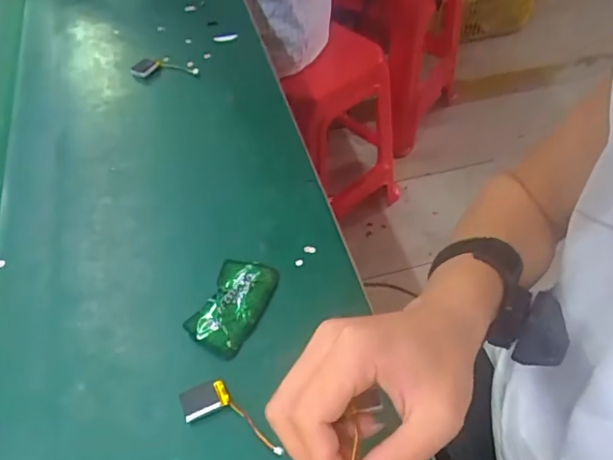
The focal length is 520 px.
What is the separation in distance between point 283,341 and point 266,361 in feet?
0.070

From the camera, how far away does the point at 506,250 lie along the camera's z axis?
14.63 inches

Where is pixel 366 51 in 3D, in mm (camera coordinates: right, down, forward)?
(136, -409, 1195)

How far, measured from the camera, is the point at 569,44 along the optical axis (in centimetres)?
185.1

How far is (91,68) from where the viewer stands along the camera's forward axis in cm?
65.9

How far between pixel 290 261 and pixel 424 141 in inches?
51.20

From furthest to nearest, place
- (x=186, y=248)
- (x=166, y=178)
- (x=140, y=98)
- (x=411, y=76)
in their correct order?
(x=411, y=76), (x=140, y=98), (x=166, y=178), (x=186, y=248)

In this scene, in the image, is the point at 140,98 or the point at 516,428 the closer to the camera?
the point at 516,428

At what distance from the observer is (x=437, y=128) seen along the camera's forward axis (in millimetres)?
1689

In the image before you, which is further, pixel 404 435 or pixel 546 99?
pixel 546 99

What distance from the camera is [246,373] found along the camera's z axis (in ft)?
1.271

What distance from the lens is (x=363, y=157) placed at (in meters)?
1.642

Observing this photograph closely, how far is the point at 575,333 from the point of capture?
37.7cm

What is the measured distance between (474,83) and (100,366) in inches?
68.32

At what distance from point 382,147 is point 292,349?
1001 mm

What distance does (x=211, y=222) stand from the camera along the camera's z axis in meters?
0.483

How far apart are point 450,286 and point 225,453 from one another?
18.6cm

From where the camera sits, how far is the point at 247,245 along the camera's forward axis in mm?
467

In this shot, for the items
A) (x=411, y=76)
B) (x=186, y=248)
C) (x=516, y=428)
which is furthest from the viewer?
(x=411, y=76)

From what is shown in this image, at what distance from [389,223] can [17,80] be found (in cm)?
103.0

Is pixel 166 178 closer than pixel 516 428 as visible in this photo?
No

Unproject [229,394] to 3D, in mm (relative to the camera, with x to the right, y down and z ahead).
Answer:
(-55, 118, 374)

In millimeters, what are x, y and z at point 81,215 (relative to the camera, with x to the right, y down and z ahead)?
(-211, -14, 492)
